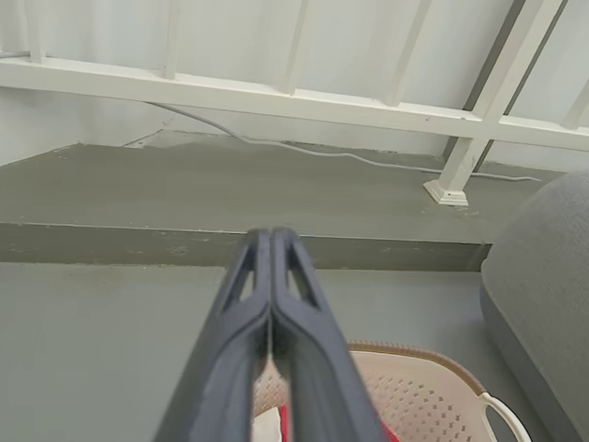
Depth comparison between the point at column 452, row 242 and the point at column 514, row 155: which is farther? point at column 514, row 155
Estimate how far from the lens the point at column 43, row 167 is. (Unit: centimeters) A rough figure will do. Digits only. 76
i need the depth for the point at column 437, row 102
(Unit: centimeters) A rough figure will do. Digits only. 116
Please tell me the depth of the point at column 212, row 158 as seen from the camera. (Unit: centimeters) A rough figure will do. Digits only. 91
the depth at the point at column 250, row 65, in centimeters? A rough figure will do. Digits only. 99
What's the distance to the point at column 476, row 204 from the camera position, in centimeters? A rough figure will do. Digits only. 101
